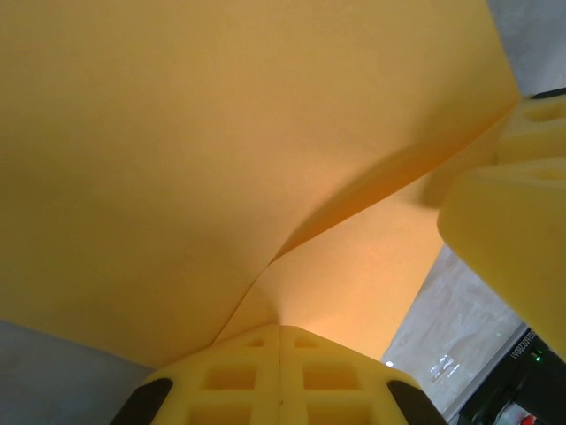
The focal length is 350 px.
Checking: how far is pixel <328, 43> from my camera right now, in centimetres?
Roughly 6.9 cm.
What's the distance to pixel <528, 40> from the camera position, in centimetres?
Roughly 11.8 cm.
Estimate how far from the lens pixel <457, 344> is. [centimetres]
Roughly 20.8 cm.
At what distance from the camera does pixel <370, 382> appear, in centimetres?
Roughly 6.3 cm.
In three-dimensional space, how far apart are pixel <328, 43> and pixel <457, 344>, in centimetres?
Roughly 20.4 cm.
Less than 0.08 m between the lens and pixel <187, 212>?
Yes.
